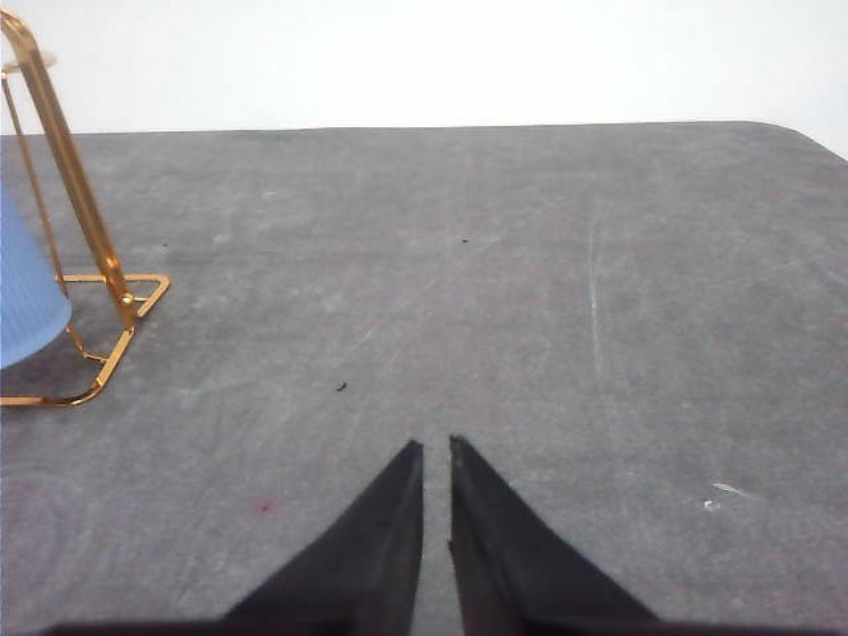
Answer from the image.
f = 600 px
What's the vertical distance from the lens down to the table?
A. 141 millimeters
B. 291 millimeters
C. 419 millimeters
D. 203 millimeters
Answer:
D. 203 millimeters
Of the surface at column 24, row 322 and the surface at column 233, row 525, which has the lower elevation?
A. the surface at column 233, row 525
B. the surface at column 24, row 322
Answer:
A. the surface at column 233, row 525
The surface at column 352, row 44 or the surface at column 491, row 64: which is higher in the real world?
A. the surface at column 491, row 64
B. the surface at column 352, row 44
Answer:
B. the surface at column 352, row 44
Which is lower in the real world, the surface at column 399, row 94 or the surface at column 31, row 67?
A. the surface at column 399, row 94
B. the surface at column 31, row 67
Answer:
A. the surface at column 399, row 94
